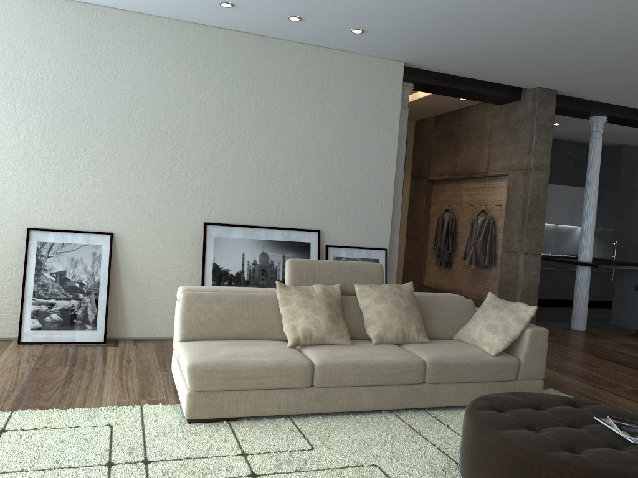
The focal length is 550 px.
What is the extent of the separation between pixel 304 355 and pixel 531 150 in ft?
14.2

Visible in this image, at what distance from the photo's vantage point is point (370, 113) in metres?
5.82

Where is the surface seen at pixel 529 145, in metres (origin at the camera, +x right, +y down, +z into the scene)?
(2.51, -1.11, 6.61)

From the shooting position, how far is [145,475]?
2.54 meters

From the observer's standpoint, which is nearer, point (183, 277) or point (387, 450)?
point (387, 450)

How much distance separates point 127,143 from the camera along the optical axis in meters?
5.04

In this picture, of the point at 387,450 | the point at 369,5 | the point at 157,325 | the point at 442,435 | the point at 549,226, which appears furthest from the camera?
the point at 549,226

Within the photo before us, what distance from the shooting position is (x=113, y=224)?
16.6ft

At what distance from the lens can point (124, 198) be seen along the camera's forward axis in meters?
5.06

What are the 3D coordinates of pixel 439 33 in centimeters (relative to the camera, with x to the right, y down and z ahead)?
(108, -185, 496)

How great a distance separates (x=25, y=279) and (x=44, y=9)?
7.65 feet

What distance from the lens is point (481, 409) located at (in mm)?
2822

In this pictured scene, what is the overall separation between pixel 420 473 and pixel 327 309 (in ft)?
4.50

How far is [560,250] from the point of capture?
34.8ft

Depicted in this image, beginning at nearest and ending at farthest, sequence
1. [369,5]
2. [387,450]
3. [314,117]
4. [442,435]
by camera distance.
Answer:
[387,450] < [442,435] < [369,5] < [314,117]

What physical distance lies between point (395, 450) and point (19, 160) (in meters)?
3.92

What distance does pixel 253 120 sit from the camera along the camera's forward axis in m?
5.41

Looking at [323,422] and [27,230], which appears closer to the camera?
[323,422]

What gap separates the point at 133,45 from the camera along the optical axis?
501 centimetres

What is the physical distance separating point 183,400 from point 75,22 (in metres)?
3.52

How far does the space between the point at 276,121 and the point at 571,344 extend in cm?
427

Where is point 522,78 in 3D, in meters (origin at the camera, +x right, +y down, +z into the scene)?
(2.29, -1.81, 6.22)

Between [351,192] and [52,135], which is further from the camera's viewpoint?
[351,192]
